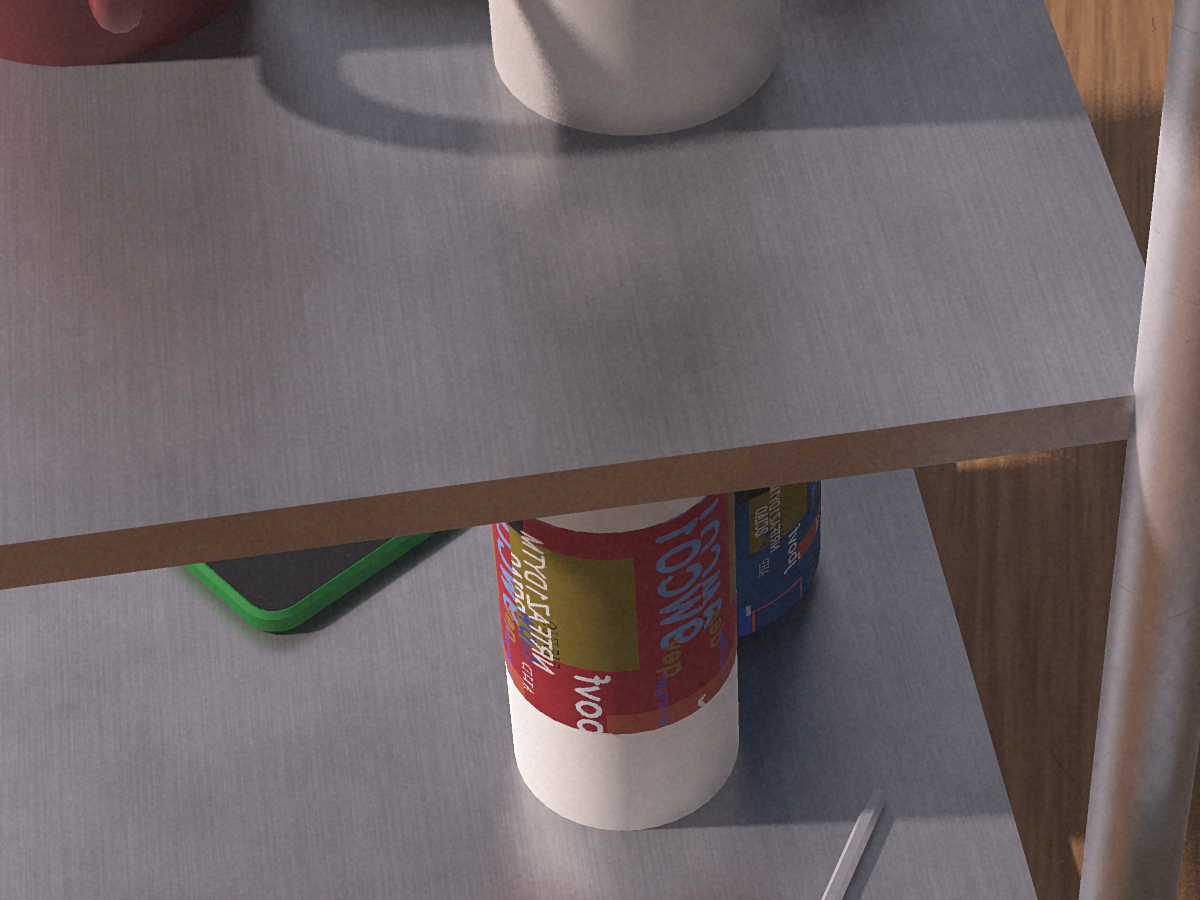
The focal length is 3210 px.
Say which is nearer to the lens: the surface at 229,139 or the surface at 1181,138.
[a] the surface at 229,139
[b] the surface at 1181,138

b

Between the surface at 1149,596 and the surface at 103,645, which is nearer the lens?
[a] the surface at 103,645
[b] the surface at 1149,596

b

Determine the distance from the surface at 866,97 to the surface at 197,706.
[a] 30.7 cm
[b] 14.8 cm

a

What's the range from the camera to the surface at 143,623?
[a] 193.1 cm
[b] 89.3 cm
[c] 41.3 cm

b

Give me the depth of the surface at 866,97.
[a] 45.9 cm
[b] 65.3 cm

b

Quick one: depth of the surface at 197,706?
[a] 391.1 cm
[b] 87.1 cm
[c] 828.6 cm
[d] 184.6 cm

b

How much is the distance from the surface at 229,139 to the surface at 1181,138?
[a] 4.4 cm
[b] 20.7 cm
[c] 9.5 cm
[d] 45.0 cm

b

